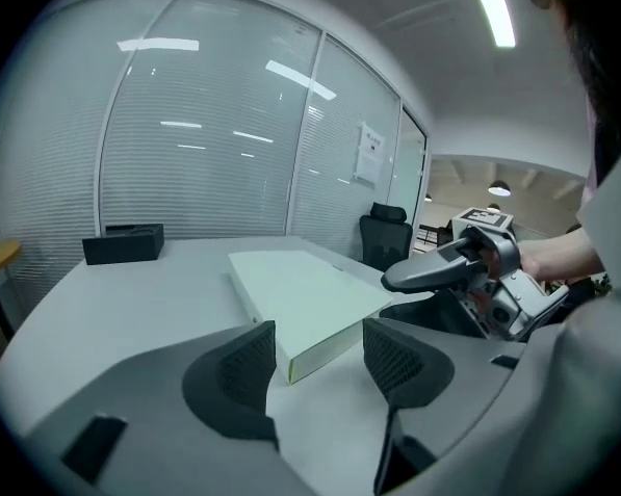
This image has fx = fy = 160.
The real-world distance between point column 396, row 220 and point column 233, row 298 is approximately 137 centimetres.
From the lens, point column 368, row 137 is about 109 centimetres away.
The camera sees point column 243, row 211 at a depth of 79 centimetres.
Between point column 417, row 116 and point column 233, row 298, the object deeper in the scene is point column 417, row 116.
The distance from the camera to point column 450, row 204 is 321 centimetres.
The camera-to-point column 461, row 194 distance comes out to 296 centimetres.
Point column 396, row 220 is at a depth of 126 centimetres.
